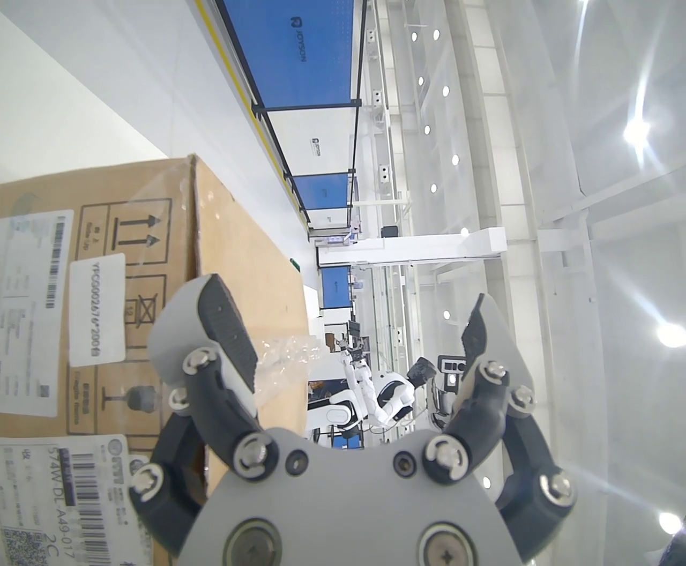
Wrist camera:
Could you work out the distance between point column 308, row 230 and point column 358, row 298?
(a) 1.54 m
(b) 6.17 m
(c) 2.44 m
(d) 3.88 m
(c)
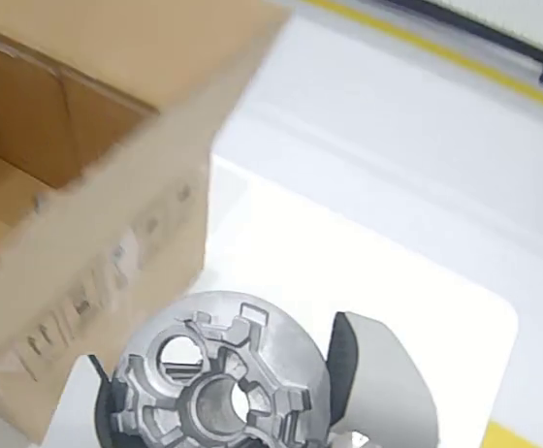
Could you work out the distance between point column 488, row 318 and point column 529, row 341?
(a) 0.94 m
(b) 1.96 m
(a)
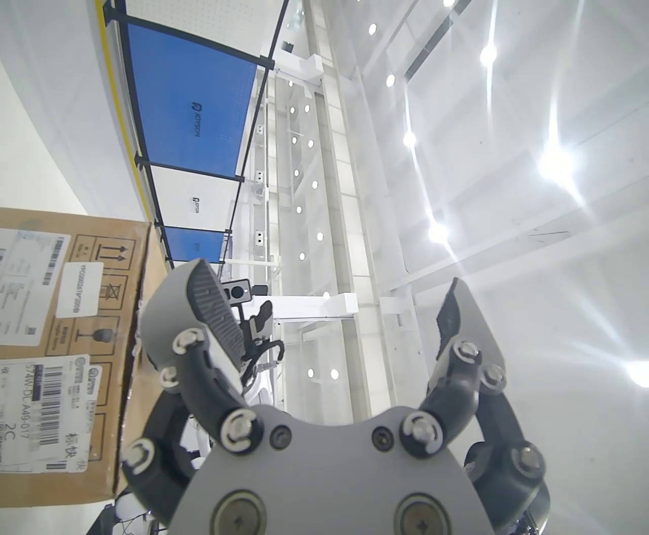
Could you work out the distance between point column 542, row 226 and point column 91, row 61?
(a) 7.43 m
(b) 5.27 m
(b)
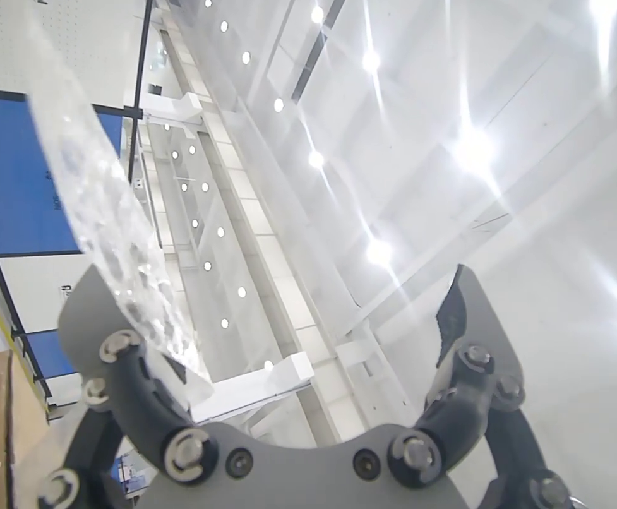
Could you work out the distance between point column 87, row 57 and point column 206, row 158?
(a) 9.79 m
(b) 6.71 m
(b)
